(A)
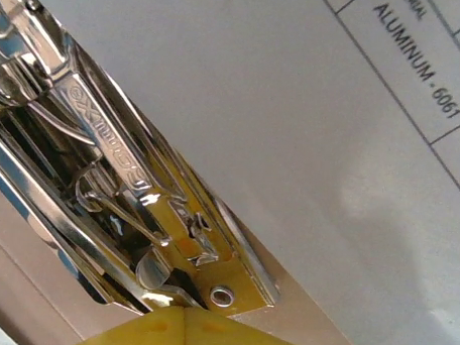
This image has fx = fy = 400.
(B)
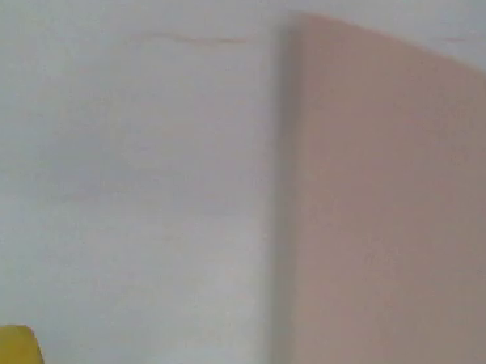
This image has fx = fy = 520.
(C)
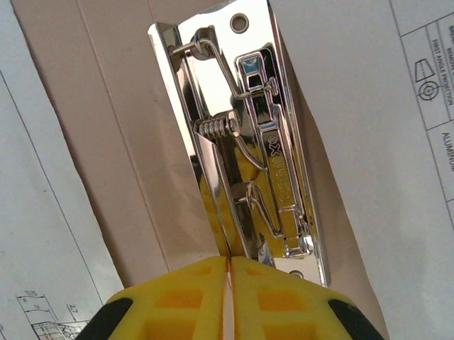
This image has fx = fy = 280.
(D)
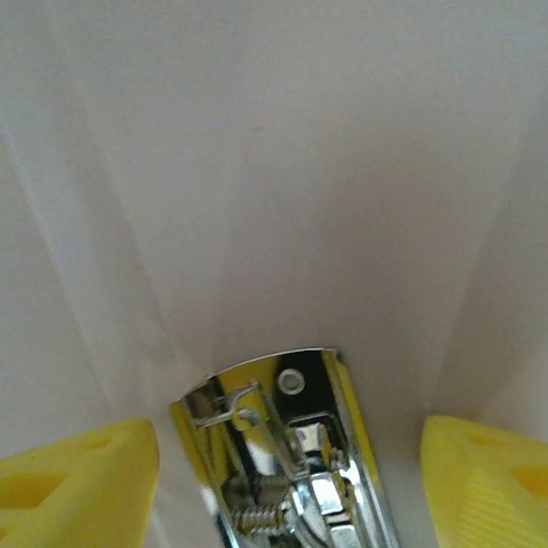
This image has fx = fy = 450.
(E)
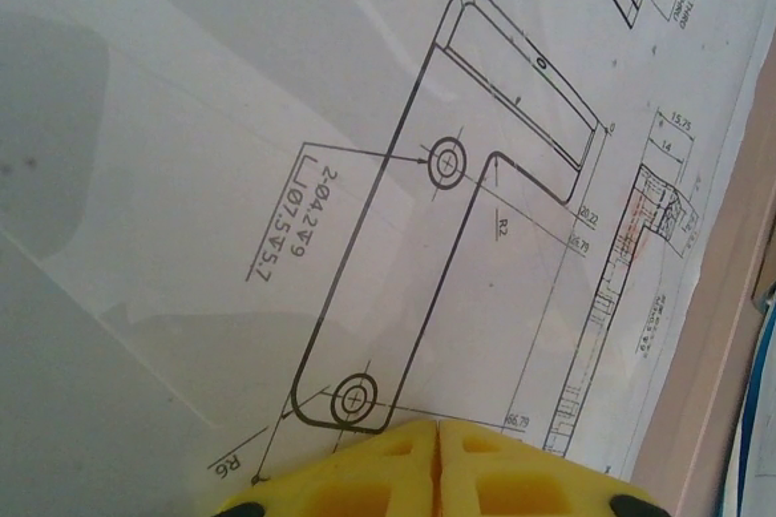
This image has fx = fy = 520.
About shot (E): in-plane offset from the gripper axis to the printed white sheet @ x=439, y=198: right 0.00m, up 0.04m
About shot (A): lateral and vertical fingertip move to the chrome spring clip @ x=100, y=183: left 0.02m, up 0.04m
